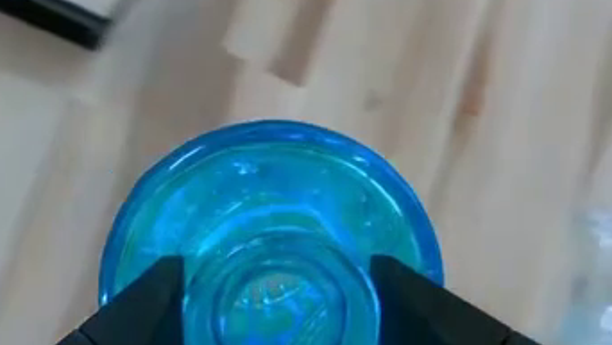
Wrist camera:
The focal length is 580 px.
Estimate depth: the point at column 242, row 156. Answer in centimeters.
11.2 cm
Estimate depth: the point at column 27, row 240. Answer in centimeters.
22.5 cm
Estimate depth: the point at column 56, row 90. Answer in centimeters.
23.2 cm
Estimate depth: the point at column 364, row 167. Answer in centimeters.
11.6 cm
